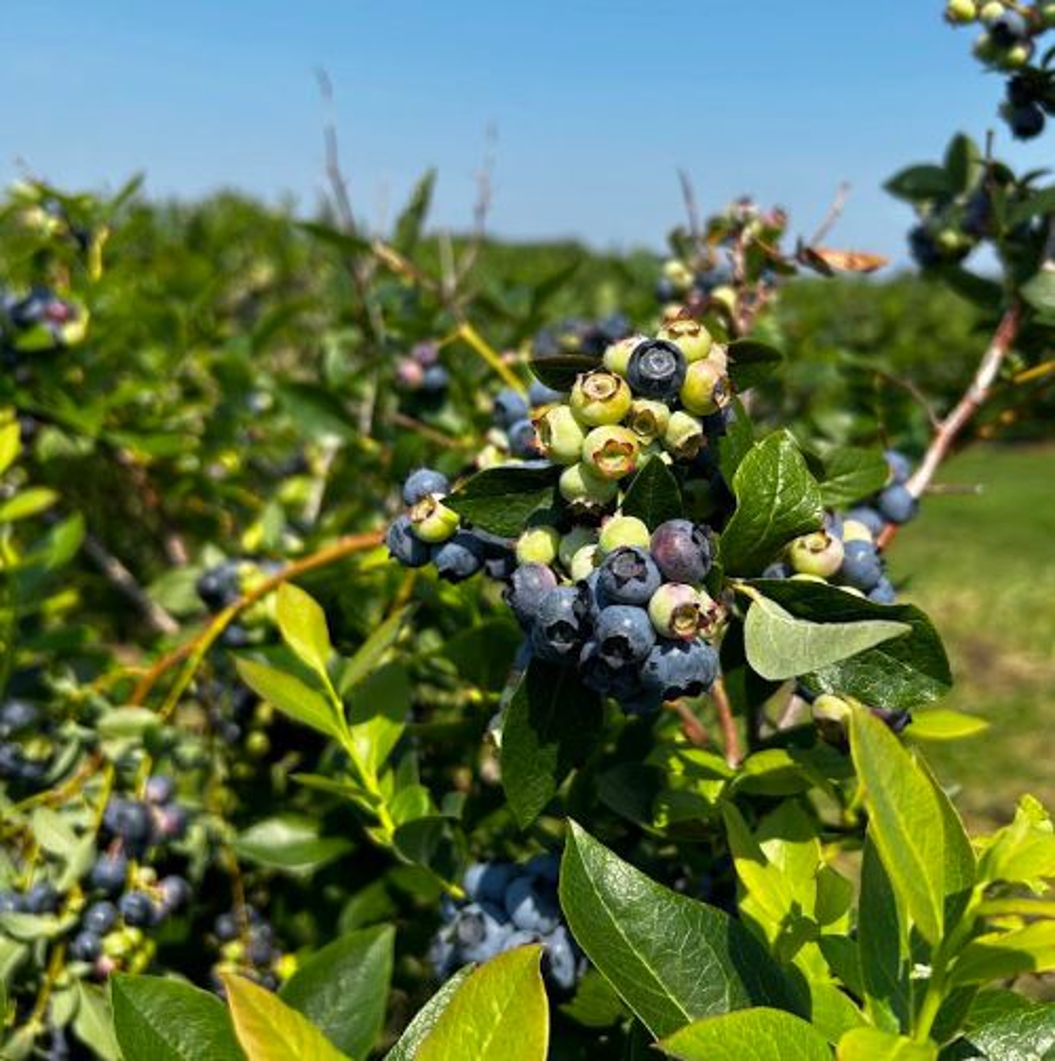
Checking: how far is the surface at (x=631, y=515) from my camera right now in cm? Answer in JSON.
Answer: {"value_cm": 35.3}
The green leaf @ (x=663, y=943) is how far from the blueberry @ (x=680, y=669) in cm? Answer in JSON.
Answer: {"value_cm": 5.2}
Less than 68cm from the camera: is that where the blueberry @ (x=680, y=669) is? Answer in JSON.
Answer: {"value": true}
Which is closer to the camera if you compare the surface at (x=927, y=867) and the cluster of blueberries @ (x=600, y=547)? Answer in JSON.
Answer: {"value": "surface at (x=927, y=867)"}
